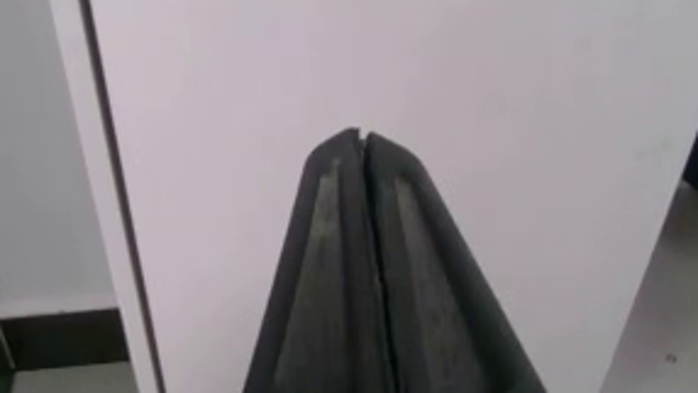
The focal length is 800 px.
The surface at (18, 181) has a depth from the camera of 623 mm.
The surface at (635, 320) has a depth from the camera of 631 mm.
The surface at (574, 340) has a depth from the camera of 417 mm.
